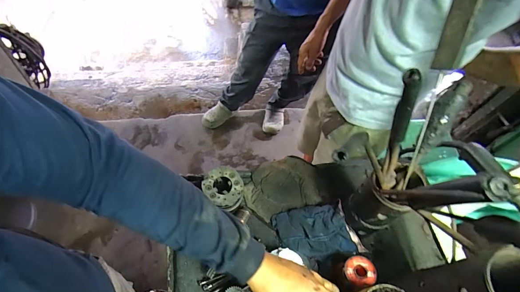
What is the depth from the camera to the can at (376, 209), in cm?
48.0
